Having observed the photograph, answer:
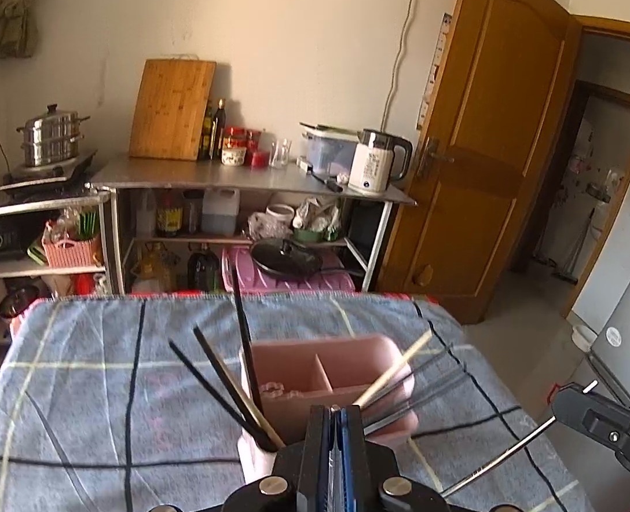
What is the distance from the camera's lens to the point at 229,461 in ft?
1.055

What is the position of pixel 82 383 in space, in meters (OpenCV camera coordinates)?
(-0.305, 0.147, 0.367)

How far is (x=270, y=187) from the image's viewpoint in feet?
3.963

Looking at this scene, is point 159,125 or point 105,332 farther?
point 159,125

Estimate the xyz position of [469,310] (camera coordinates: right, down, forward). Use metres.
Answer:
(0.912, 0.300, 1.945)

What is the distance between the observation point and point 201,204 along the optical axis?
58.82 inches

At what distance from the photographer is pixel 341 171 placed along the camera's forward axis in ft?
4.750

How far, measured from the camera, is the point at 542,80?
133.0cm

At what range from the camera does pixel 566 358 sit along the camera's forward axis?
1.921 meters

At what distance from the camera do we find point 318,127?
1.427m

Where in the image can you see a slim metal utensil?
(498, 461)

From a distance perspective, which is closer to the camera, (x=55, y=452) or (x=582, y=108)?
(x=55, y=452)

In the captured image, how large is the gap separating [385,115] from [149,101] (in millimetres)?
1087

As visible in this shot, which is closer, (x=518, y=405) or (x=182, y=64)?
(x=518, y=405)

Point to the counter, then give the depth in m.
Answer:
[98,415], 0.331 m

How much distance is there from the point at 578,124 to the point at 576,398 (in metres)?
3.505

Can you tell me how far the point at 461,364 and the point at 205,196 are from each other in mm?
1258

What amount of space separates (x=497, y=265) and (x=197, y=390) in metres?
1.848

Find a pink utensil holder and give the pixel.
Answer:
(335, 381)

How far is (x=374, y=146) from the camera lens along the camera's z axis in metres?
1.251
